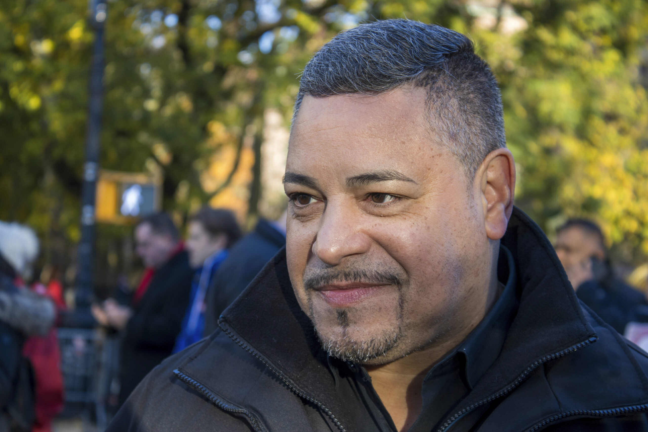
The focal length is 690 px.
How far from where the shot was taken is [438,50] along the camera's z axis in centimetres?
171

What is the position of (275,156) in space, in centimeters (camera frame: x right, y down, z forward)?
(-216, -267, 3100)

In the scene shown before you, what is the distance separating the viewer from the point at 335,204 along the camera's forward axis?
1.61m

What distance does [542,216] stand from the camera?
12.5m

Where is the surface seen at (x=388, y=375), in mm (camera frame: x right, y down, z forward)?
(168, 412, 1790)

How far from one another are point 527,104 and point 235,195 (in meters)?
20.7

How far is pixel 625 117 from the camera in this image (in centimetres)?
1491

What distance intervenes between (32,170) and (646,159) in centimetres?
1329

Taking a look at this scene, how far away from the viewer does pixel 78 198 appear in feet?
42.7

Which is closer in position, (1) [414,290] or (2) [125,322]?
(1) [414,290]

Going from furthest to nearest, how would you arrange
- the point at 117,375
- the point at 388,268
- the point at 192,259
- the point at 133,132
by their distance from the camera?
the point at 133,132 > the point at 117,375 > the point at 192,259 > the point at 388,268

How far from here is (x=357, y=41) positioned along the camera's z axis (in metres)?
1.72

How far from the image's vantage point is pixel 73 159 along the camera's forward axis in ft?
37.6

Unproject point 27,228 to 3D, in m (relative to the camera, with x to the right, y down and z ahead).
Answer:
(-2.14, 0.09, 4.99)

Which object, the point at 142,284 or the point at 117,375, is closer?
the point at 142,284

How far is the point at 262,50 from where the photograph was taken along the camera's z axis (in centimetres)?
1200

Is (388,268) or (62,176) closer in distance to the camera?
(388,268)

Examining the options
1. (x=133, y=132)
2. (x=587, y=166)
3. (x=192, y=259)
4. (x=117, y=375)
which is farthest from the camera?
(x=587, y=166)

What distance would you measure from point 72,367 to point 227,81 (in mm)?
6915

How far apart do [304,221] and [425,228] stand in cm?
31

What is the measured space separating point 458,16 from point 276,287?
846cm

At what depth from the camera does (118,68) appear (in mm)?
11383

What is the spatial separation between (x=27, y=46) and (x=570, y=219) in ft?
30.2
